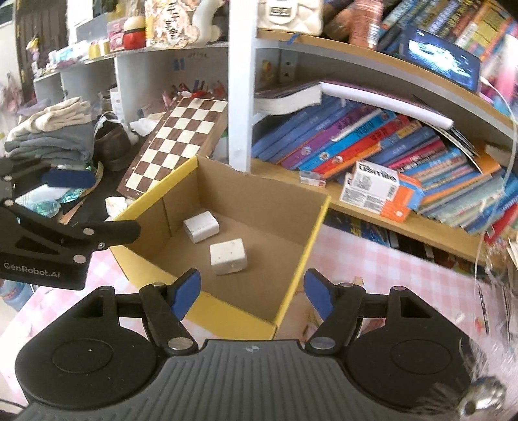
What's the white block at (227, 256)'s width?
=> 2.1 inches
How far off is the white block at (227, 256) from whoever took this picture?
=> 13.8 inches
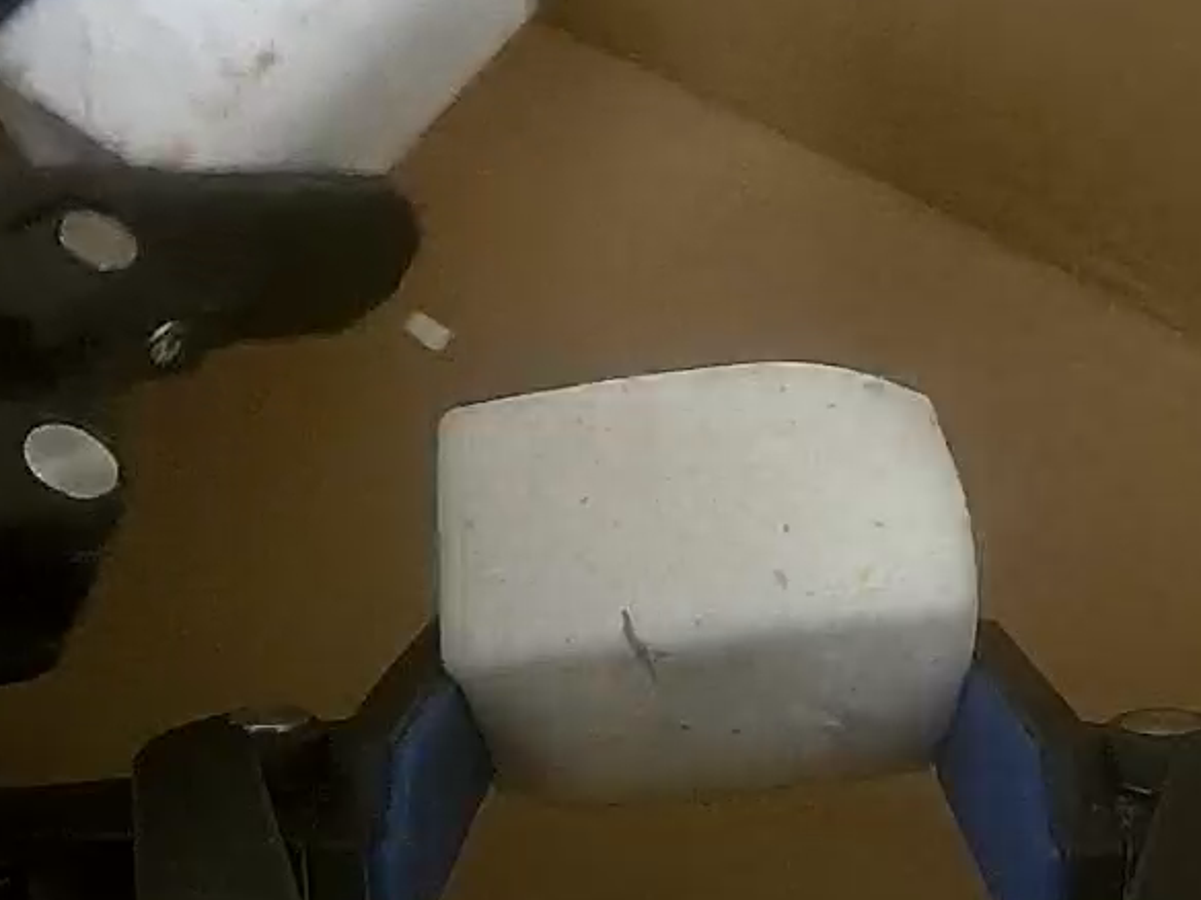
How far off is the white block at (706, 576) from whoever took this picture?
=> 4.9 inches
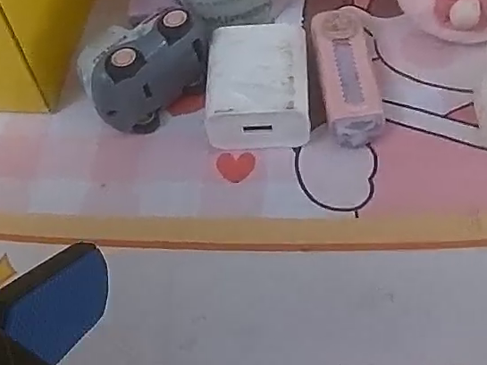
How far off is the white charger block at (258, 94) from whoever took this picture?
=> 10.8 inches
